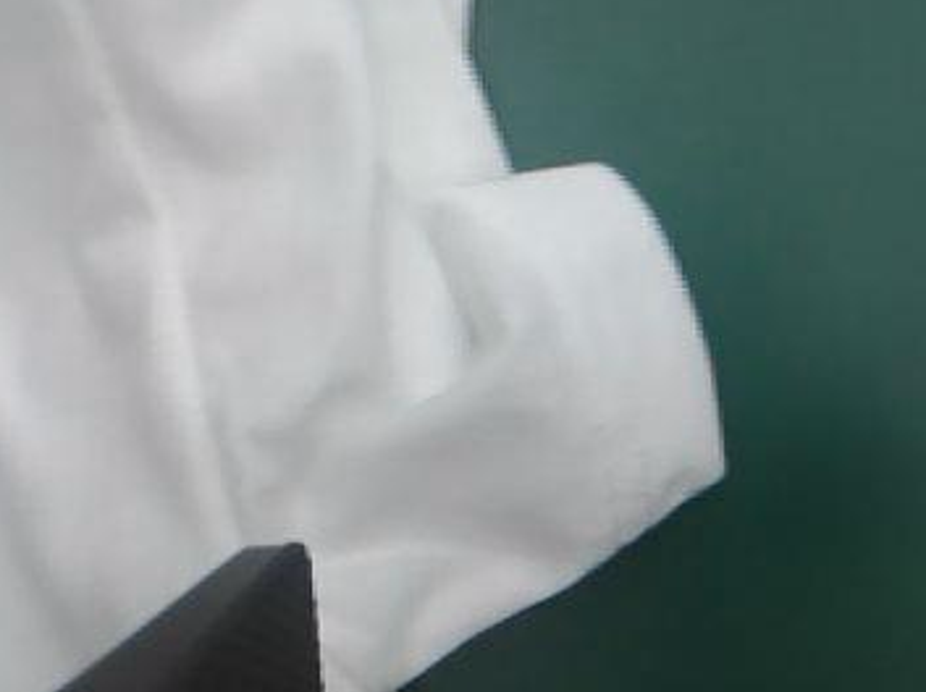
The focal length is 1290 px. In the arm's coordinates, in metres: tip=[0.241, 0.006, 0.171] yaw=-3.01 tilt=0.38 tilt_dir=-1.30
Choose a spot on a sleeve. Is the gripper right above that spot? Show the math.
Sleeve: pixel (560, 357)
Going straight down, the gripper lands at: (669, 514)
Gap right in the picture ≈ -0.016 m
Gap up in the picture ≈ 0.024 m
Picture right, in the arm's axes = (cos(yaw), sin(yaw)) = (cos(-3.01), sin(-3.01)) = (-0.991, -0.131)
Picture up, in the arm's axes = (-sin(yaw), cos(yaw)) = (0.131, -0.991)
Move = gap right × picture right + gap up × picture up = -0.016 × (-0.991, -0.131) + 0.024 × (0.131, -0.991) = (0.019, -0.022) m
Goal = tip + move = (0.241, 0.006) + (0.019, -0.022) = (0.260, -0.016) m
Distance to move = √(0.019² + (-0.022)²) = 0.029 m
Lined up (within 0.02 m)? 0.029 ≥ 0.02, so no
